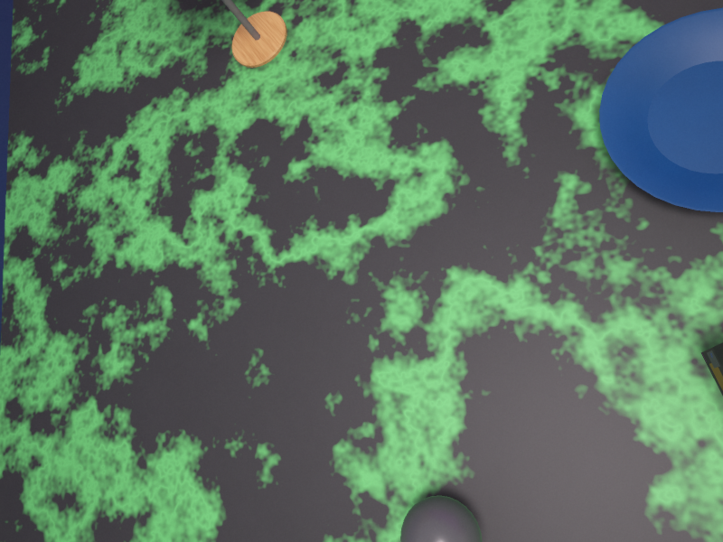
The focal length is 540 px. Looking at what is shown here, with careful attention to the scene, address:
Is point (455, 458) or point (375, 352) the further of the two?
point (375, 352)

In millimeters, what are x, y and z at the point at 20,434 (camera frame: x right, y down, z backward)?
(-427, 204, -680)

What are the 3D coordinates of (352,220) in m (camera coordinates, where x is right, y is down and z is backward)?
(-0.009, -0.054, -0.587)

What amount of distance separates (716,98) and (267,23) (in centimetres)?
50.8

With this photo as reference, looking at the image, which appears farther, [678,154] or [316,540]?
[316,540]

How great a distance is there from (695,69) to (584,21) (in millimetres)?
118

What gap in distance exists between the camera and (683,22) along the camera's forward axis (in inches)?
19.44

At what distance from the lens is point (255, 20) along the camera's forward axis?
0.70 meters

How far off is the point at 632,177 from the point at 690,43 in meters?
0.14

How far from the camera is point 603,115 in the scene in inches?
19.62

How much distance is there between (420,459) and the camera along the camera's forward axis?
19.79 inches

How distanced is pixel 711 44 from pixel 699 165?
0.379ft

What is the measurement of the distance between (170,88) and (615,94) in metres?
0.55

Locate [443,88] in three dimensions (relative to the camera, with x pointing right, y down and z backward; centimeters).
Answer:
(8.8, -19.7, -58.7)

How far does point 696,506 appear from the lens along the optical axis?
0.42 m

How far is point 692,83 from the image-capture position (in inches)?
19.46

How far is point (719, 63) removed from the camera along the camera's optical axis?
0.49 m

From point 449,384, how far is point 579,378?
0.375 ft

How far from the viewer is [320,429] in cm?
54.4

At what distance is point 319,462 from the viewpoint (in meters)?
0.54
